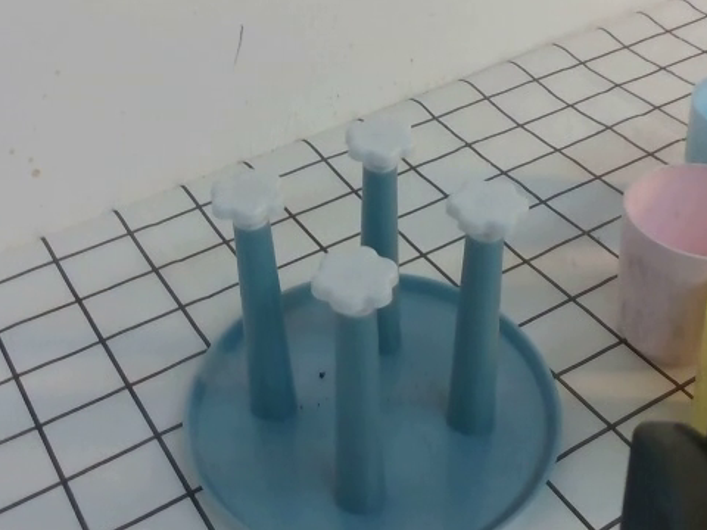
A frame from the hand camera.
Could you estimate how far the spot at (96, 309) is from the camera (centimeters)? Roughly 53.5 cm
I want the one farther from the camera, the spot at (421, 6) or the stand near (441, 488). The spot at (421, 6)
In terms of depth, which comes first from the camera: the spot at (34, 245) or the spot at (485, 230)? The spot at (485, 230)
